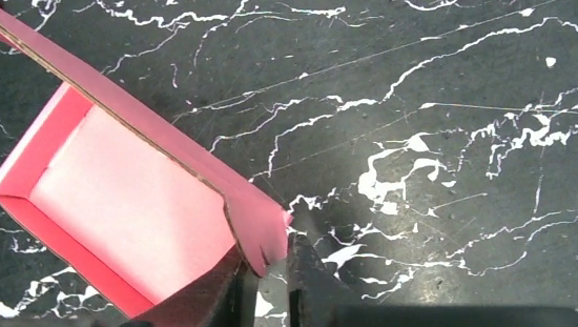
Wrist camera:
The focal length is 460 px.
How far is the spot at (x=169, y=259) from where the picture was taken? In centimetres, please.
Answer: 22.7 cm
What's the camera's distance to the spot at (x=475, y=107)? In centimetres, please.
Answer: 22.0 cm
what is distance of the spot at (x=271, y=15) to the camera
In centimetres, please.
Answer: 24.0 cm
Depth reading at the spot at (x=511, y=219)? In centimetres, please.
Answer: 21.1 cm
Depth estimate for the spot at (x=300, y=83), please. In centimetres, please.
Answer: 23.4 cm
